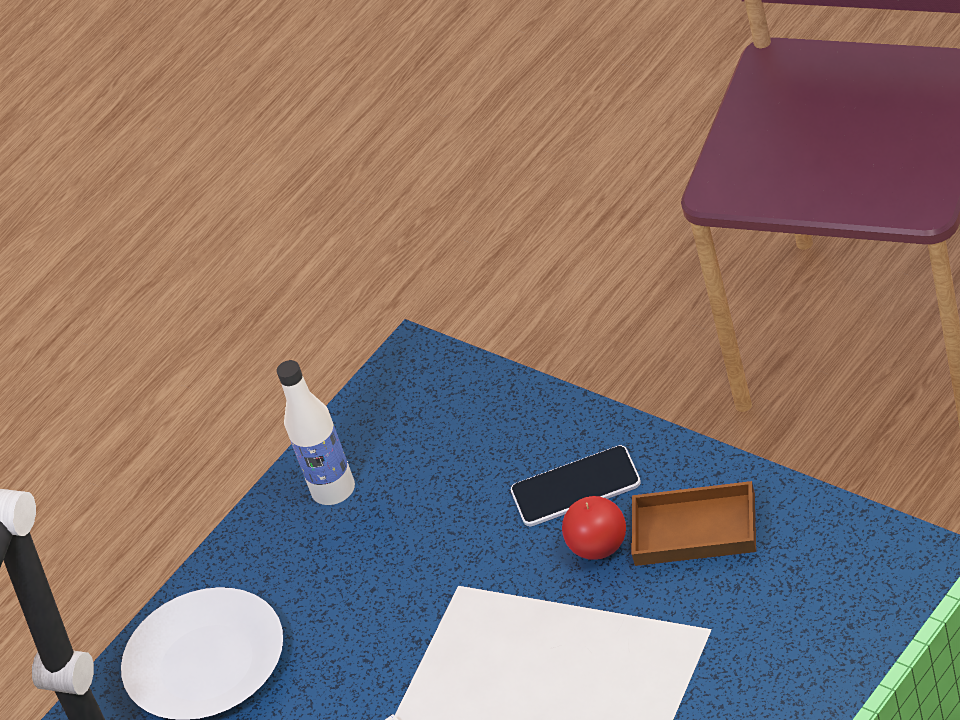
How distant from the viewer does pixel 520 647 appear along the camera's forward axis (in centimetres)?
412.6

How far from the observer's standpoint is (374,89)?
623.6cm

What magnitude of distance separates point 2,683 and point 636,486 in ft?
5.056

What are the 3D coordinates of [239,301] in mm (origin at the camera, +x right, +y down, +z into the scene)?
(-429, -104, 5910)

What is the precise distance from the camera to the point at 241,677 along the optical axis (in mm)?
4188

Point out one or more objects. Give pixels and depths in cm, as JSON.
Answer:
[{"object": "plate", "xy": [202, 653], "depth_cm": 423.0}, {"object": "bottle", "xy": [314, 439], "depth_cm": 428.0}]

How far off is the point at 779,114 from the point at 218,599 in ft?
4.751

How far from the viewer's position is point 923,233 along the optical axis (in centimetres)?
499.6

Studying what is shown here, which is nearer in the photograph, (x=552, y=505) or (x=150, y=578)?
(x=552, y=505)

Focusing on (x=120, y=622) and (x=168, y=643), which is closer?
(x=168, y=643)

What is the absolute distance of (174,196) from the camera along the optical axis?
614.9cm

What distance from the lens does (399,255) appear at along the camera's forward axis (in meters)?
5.902

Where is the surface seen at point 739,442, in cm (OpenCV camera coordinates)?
(42.3, 13.5, 540.9)

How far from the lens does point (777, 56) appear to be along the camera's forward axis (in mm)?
5344

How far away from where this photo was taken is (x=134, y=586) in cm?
548.4

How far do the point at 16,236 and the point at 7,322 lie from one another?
22.8 cm

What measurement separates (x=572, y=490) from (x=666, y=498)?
13.0 centimetres
